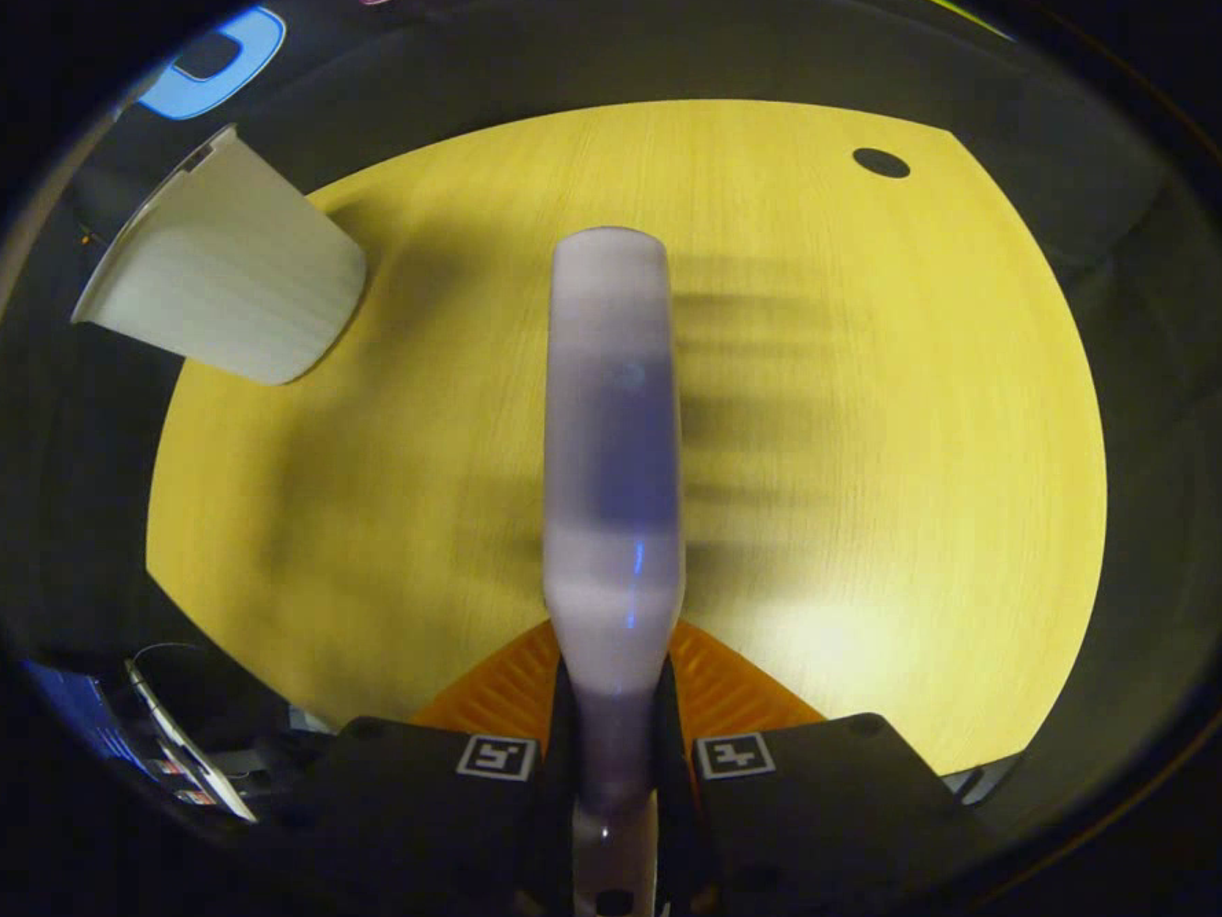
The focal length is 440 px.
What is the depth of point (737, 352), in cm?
17.1
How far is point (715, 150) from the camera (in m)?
0.195
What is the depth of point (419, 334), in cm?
21.7
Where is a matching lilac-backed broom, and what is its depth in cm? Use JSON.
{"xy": [612, 428], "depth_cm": 10.0}
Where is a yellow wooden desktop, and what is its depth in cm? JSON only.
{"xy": [903, 400], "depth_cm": 14.9}
